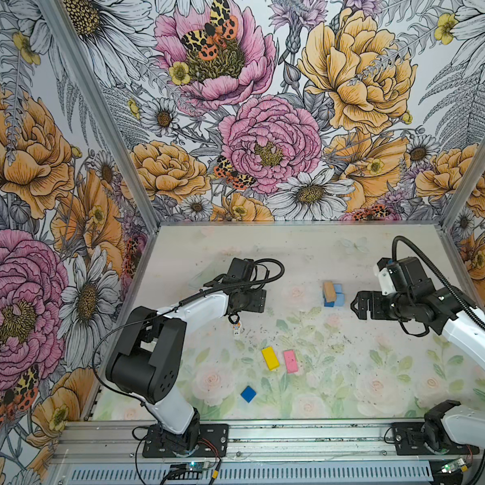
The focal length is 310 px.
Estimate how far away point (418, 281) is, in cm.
60.5
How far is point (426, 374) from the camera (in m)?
0.861
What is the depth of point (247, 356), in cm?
89.0
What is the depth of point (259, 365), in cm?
87.9
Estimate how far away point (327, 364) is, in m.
0.882
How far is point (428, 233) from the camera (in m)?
1.226
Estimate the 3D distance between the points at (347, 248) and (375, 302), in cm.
47.4
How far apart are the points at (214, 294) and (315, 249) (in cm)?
58.2
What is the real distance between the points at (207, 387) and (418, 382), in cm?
58.1
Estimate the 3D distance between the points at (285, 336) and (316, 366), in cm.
12.7
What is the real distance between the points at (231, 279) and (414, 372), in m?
0.579
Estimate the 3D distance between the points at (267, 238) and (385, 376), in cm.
64.1
